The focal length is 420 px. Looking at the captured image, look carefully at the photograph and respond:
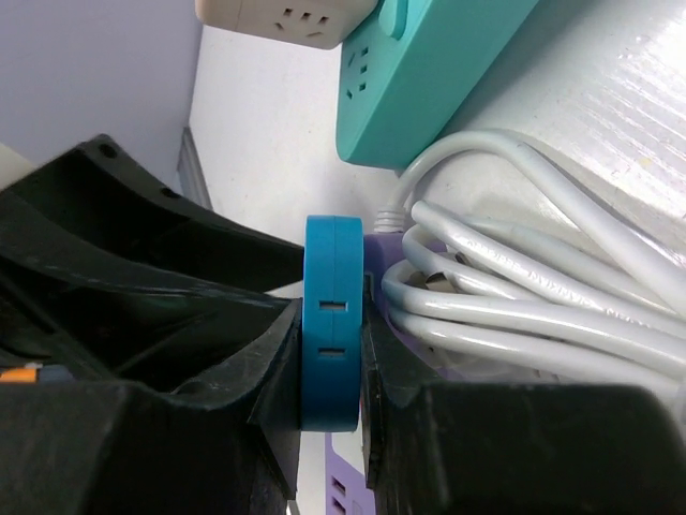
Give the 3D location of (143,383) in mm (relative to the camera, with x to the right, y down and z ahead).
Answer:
(-86, 53, 172)

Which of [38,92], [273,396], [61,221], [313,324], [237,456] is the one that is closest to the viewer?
[237,456]

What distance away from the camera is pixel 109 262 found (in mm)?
153

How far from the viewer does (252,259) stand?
19.3 centimetres

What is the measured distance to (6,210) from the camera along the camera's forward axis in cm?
15.1

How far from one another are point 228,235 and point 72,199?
0.07m

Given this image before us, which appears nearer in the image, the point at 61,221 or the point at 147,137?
the point at 61,221

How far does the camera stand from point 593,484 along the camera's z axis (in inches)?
1.15

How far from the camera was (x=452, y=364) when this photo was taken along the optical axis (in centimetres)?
14.3

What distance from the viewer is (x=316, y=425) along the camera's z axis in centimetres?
12.0

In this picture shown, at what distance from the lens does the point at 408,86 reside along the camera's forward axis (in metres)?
0.15

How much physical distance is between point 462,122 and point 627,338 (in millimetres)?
103

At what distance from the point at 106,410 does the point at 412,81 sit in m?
0.14

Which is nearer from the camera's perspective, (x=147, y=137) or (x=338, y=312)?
(x=338, y=312)

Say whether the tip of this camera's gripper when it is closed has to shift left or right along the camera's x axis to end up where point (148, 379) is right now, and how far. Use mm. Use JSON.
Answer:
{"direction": "left", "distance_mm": 78}

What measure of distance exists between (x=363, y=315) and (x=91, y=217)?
0.14m

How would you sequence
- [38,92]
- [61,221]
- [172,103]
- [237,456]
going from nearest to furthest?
[237,456] → [61,221] → [38,92] → [172,103]

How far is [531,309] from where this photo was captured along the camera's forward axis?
0.366 feet

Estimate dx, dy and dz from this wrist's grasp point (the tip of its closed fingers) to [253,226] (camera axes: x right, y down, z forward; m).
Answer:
(-0.090, -0.046, 0.261)

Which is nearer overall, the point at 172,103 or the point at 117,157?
the point at 117,157

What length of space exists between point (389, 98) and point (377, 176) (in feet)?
0.24

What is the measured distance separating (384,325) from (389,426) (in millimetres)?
53

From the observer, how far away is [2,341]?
0.16 m

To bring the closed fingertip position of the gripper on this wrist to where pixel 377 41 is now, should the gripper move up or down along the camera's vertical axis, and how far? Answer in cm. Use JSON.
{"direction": "up", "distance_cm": 9.8}

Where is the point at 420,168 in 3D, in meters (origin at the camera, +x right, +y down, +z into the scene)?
(0.029, -0.036, 0.175)

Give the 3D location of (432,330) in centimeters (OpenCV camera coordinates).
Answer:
(2.4, 2.3, 12.7)

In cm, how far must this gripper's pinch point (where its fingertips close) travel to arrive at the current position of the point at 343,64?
10.8
